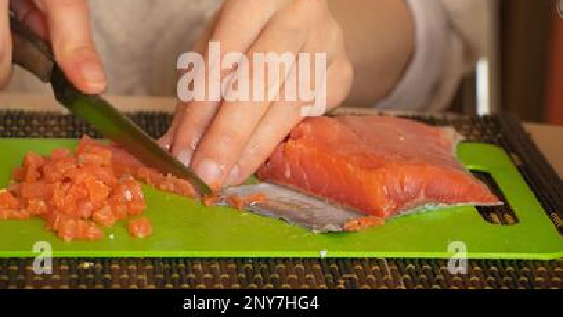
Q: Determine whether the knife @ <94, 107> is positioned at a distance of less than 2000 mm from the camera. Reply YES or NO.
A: YES.
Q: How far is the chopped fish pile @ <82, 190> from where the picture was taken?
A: Around 1047 mm.
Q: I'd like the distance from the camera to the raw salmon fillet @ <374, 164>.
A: Around 1087 mm.
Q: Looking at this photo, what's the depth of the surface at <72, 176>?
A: Around 1052 mm.
